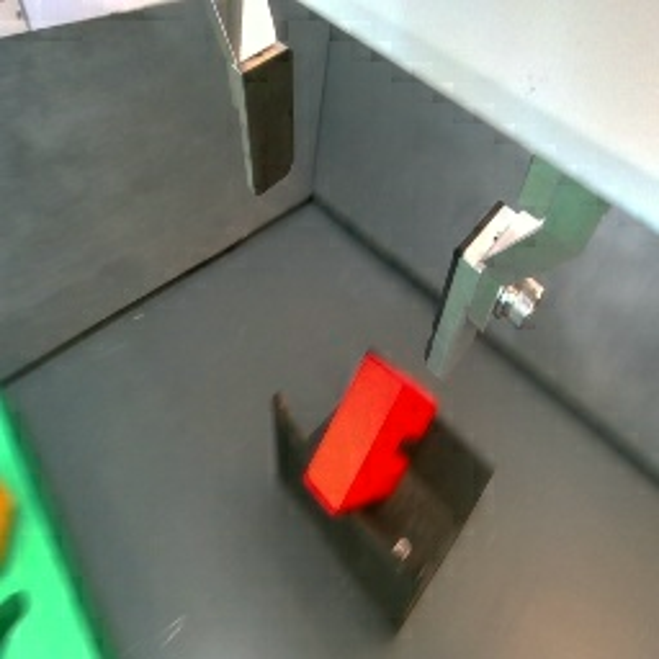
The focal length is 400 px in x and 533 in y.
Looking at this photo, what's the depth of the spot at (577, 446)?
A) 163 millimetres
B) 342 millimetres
B) 342 millimetres
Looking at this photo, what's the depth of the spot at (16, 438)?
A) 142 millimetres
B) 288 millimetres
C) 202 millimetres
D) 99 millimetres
B) 288 millimetres
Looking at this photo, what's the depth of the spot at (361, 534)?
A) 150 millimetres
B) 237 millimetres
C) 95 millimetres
B) 237 millimetres
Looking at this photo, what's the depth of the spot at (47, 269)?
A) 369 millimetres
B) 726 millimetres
A) 369 millimetres
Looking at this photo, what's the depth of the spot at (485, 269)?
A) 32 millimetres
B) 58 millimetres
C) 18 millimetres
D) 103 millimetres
D) 103 millimetres
